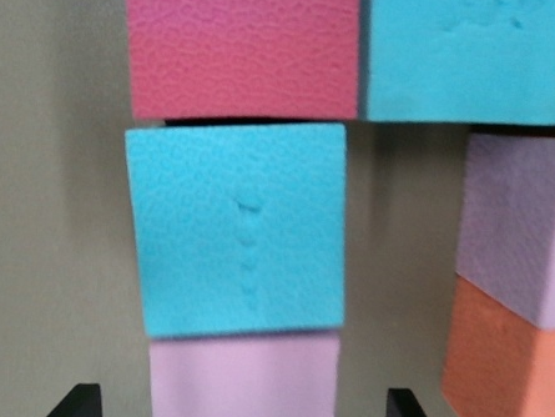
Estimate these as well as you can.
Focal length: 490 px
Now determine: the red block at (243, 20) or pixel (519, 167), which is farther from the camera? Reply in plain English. Pixel (519, 167) is deeper.
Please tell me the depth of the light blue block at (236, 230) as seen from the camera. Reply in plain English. That's 135 millimetres.
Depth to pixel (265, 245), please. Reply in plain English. Pixel (265, 245) sits about 136 millimetres away.
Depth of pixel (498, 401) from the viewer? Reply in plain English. 171 millimetres, roughly.
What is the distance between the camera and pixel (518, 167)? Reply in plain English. Roughly 163 millimetres from the viewpoint.
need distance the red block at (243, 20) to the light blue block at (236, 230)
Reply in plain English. Looks like 55 millimetres.
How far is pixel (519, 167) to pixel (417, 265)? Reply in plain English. Close to 61 millimetres.
